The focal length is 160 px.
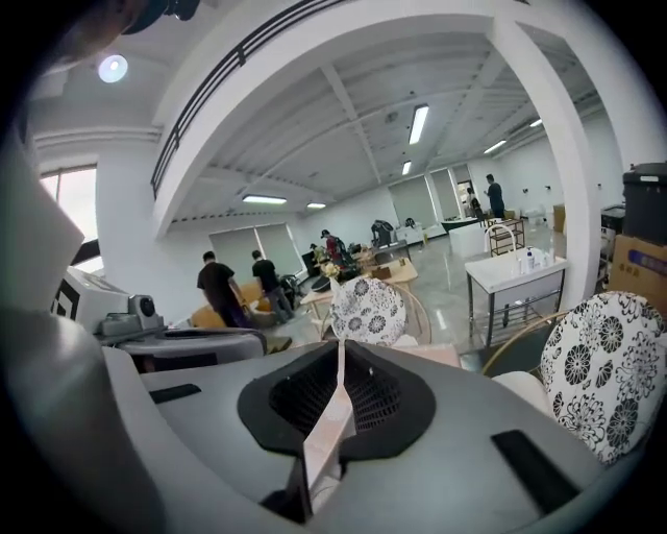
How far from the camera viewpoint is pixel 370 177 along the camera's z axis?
4567mm

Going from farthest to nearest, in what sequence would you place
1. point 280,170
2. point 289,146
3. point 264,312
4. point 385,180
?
point 385,180 > point 264,312 > point 280,170 > point 289,146

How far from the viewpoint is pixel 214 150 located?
1105mm

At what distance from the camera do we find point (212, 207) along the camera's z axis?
2.702 meters

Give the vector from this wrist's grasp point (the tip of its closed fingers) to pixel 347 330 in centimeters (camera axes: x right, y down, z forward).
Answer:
(5.5, 29.1, 70.8)

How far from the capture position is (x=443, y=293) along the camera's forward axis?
215.3 cm

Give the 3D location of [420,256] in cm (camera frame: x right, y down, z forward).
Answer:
(233.2, -29.3, 419.0)

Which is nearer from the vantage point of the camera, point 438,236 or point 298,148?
point 298,148

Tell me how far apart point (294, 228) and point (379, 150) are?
373.6cm

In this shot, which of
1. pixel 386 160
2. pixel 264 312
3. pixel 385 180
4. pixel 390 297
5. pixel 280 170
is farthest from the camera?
pixel 385 180

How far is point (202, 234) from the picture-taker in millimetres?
3039

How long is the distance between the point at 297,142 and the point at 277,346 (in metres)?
3.084

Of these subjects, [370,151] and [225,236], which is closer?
[370,151]

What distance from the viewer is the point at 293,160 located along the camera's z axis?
7.773ft

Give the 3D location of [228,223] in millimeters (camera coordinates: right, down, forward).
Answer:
(-3001, -1164, 3718)

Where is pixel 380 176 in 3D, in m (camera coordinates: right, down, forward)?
(1.359, -2.882, 4.582)

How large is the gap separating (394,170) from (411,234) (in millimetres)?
2225

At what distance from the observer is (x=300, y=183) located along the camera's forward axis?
3.453m

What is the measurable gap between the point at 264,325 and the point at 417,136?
466.6 cm

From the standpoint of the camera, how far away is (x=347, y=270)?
1991 mm

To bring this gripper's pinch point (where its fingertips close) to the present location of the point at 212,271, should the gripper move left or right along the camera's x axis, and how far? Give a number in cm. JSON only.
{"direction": "left", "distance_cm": 167.1}

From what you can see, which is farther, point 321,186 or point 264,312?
point 321,186

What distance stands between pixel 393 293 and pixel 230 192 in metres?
3.323

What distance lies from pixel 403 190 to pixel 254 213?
4918 millimetres

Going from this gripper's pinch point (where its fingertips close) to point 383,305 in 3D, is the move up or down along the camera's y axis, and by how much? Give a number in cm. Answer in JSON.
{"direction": "down", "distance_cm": 14.9}

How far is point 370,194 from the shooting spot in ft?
16.618

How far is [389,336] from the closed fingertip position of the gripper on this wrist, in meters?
0.752
